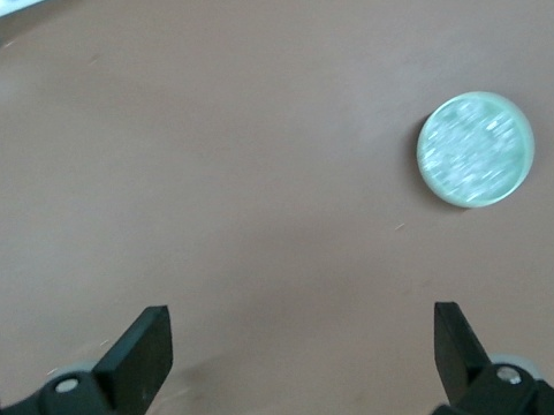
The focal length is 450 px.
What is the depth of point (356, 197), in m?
0.585
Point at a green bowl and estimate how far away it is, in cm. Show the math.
Position in the image: (475, 142)
Edge pixels: (430, 187), (521, 111)
Size in the image = sqrt((521 - 430)**2 + (187 - 111)**2) = 119 px
True size ~ 14.7 cm
Distance = focal length * true size / size in the image = 450 * 14.7 / 119 = 55.6 cm
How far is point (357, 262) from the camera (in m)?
0.583
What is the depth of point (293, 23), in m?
0.592
